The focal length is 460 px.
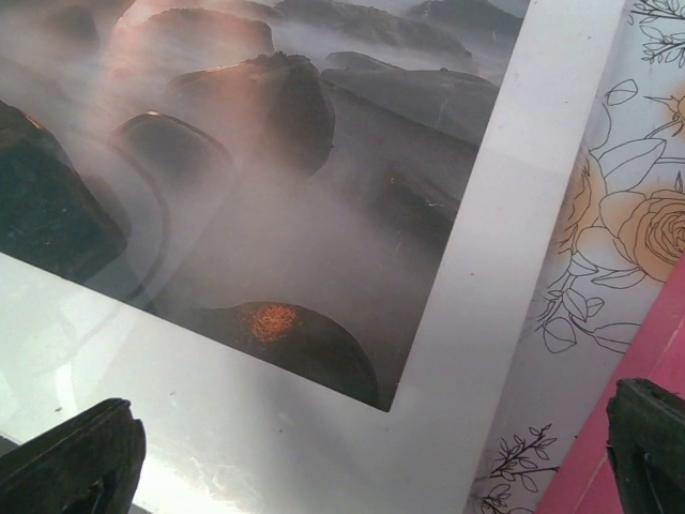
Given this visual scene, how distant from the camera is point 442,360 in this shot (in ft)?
0.401

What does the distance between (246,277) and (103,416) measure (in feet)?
0.198

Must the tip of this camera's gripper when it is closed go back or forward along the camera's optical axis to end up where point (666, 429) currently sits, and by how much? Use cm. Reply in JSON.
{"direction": "back", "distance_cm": 1.9}

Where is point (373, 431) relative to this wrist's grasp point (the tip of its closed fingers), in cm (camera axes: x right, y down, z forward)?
(0.5, 1.1, 2.6)

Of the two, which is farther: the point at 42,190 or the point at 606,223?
the point at 42,190

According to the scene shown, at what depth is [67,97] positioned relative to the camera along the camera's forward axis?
0.158m

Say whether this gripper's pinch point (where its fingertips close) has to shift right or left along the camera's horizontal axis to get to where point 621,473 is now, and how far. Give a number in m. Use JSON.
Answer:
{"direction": "right", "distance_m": 0.052}

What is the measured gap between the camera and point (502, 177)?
0.426 feet

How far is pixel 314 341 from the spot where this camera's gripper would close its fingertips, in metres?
0.037

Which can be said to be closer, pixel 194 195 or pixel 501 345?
pixel 501 345

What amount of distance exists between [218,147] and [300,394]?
0.079 metres

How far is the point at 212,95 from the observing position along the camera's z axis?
14.8cm

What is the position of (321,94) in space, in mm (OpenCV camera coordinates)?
(-6, -50, 142)

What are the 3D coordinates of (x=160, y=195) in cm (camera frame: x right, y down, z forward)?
(-5.8, -1.9, 14.5)

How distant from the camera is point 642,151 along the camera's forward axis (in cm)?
12.9

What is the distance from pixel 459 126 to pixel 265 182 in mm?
60

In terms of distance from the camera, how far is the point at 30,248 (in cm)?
14.9

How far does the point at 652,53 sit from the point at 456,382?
11.2 centimetres

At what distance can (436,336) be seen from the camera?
0.405 feet

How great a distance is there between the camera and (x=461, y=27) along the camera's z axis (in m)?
0.138

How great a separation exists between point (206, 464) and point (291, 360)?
3.7 cm

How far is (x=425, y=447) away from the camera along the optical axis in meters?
0.119

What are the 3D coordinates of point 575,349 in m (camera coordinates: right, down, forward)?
(0.063, 0.025, 0.123)

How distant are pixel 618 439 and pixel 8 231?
18.2 cm

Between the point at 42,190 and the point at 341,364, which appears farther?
the point at 42,190
